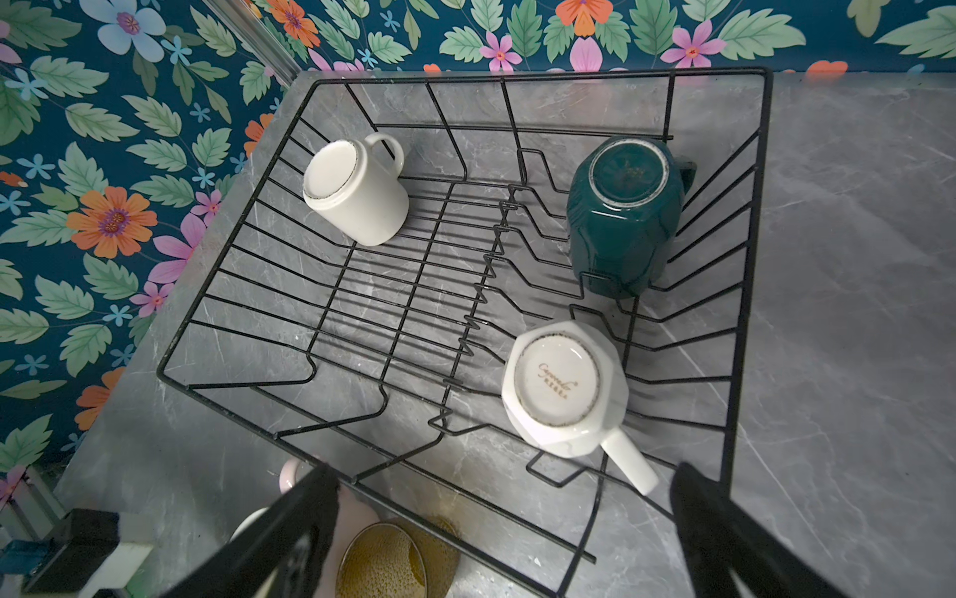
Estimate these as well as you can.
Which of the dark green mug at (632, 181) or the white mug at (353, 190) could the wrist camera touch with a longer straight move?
The white mug.
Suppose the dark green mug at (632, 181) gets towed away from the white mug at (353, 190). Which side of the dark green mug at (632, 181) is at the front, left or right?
Right.
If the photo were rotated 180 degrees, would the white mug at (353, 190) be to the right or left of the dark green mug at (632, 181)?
Right.
